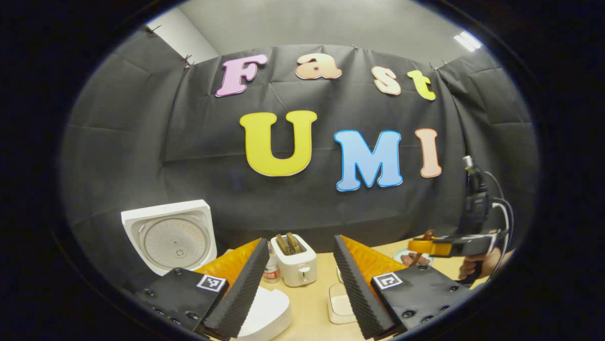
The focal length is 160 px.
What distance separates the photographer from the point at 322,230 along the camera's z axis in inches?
29.75

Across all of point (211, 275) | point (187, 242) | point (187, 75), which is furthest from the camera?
point (187, 75)

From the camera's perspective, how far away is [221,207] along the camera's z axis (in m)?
0.719

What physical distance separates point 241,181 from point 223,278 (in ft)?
2.284

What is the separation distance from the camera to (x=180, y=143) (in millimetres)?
690

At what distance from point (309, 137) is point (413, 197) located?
69.5 centimetres

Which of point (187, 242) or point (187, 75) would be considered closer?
point (187, 242)

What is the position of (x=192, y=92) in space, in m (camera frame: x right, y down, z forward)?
(-0.671, -0.544, 0.698)

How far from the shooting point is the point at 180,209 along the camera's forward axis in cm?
29.7

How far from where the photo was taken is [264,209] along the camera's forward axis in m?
0.735

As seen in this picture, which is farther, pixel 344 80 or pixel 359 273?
pixel 344 80

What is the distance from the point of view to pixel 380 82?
70.5cm

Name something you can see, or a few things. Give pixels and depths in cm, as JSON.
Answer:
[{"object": "raised lid", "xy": [171, 235], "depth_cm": 26.7}]

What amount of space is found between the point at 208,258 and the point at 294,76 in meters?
0.977

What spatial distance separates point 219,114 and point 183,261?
2.487 ft

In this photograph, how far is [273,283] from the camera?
506mm

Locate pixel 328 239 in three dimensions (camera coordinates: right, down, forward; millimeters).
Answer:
(135, 408, 760)

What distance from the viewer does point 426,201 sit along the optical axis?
74.3cm
